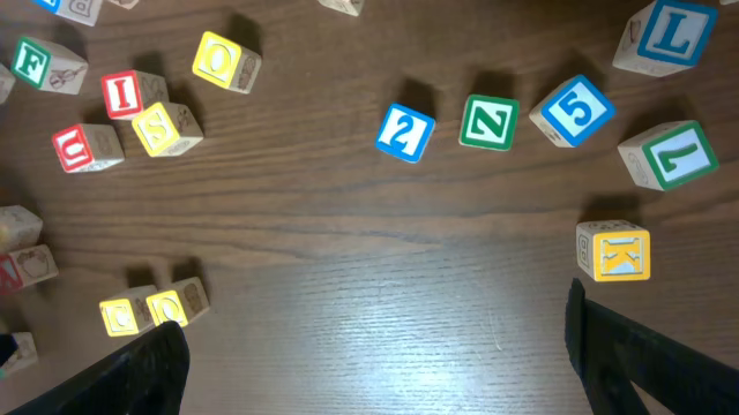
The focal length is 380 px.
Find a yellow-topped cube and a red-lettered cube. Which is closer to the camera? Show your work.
Yellow-topped cube: pixel (614, 255), depth ~ 22.1 cm
Red-lettered cube: pixel (134, 88), depth ~ 26.4 cm
Comparison: 22.1 < 26.4
Closer to the camera: yellow-topped cube
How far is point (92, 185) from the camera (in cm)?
32.0
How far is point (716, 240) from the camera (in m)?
0.237
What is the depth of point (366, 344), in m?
0.294
